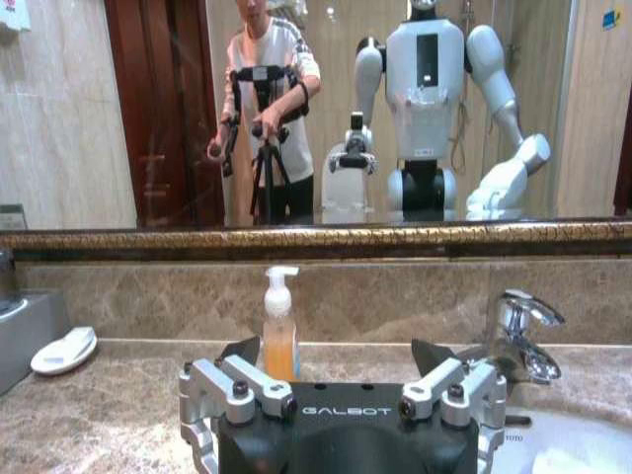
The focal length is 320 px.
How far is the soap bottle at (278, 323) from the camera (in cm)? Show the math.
Physical span ≈ 4.8 cm
Opposite edges: (263, 324), (294, 323)
Span in pixels = √((294 - 263)² + (324 - 323)²) = 31 px
Distance = focal length × physical span / span in pixels = 320 × 4.8 / 31 = 49.5 cm
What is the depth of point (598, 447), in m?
0.431
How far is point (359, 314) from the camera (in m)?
0.606
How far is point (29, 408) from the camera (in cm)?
51.0
